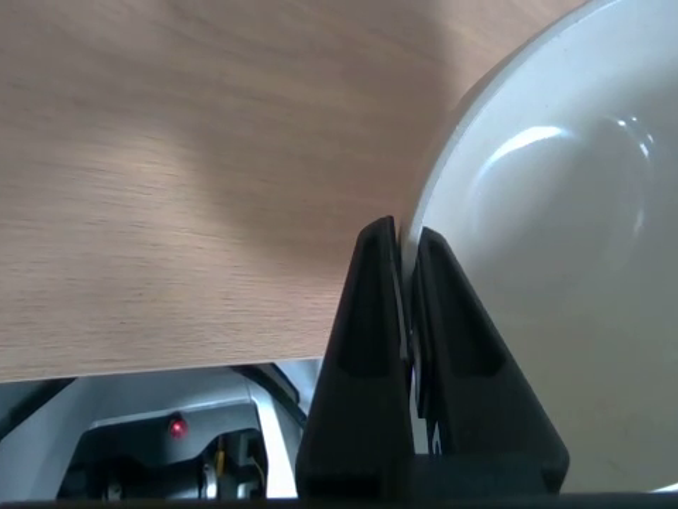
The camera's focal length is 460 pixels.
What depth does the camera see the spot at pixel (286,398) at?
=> 73.9 cm
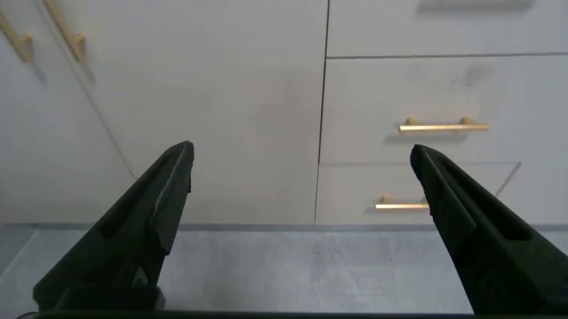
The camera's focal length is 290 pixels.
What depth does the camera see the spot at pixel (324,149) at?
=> 50.1 cm
